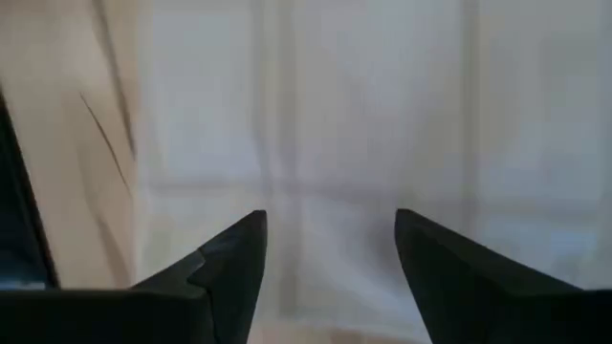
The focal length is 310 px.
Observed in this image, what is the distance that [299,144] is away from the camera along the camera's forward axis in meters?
0.15

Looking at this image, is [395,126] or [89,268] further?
[89,268]

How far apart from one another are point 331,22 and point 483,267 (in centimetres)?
11.3

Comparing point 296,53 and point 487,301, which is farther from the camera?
point 296,53

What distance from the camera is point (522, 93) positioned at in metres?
0.12

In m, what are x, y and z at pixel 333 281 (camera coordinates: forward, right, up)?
(0.150, 0.014, -0.052)

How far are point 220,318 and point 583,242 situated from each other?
0.433 feet

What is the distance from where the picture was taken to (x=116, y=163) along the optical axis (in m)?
0.19

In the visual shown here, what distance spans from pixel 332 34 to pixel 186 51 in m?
0.08

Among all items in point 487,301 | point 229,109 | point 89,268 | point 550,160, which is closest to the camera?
point 487,301

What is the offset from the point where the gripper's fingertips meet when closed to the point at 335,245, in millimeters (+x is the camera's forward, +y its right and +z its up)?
(38, 4, -15)

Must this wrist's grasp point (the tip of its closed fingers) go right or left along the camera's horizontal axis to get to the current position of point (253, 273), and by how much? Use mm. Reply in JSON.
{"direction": "left", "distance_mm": 24}

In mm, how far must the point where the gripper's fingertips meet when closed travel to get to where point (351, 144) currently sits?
44

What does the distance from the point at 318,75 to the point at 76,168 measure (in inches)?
6.66

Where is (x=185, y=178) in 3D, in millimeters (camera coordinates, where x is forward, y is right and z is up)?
(171, -66, -3)

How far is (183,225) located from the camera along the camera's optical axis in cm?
17.6

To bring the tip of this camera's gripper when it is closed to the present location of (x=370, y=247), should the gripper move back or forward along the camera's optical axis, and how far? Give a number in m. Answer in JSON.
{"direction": "forward", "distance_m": 0.032}

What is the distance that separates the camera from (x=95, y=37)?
181mm

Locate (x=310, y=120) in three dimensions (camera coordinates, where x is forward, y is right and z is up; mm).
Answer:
(144, 3, 24)

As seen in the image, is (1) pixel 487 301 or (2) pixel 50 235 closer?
(1) pixel 487 301

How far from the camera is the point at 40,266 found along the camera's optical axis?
0.711 feet

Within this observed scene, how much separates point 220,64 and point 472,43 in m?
0.11

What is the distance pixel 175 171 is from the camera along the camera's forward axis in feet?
0.57

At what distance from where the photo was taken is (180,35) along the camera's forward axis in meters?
0.16

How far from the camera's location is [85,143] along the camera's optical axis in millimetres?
194

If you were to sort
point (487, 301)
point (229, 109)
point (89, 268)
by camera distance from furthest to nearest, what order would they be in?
point (89, 268)
point (229, 109)
point (487, 301)

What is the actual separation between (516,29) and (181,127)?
0.16m
